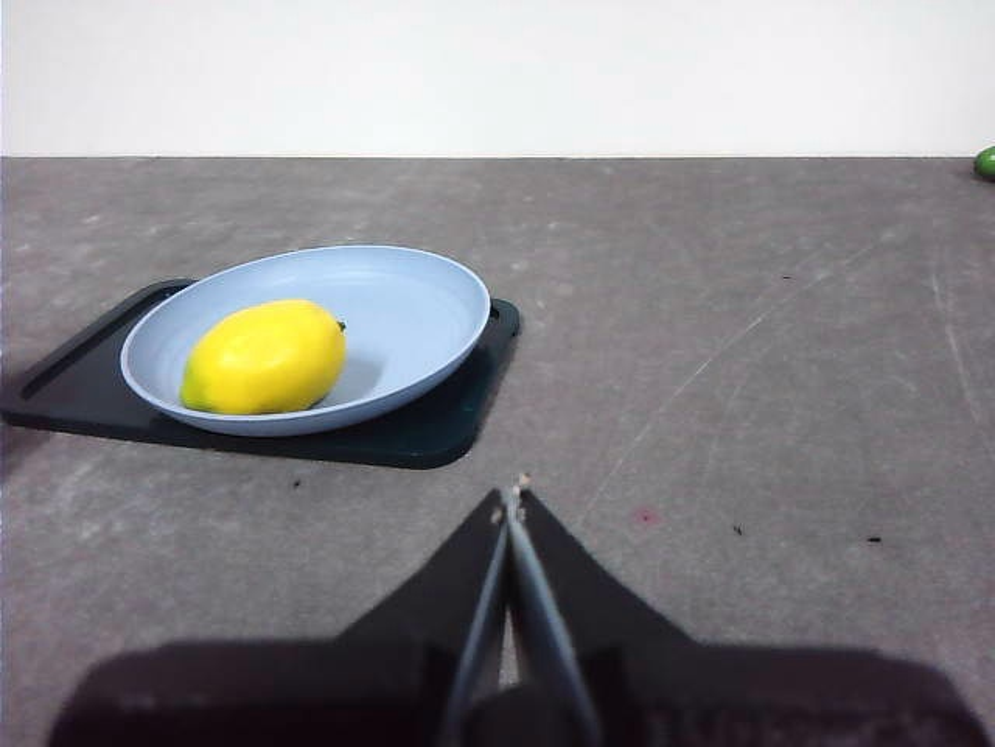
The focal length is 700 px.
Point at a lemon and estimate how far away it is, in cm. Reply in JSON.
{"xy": [266, 357], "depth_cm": 32.5}
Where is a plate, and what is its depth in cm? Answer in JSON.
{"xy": [414, 302], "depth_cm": 44.2}
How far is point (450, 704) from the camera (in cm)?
7.3
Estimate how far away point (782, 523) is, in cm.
29.3
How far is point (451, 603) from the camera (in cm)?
8.8
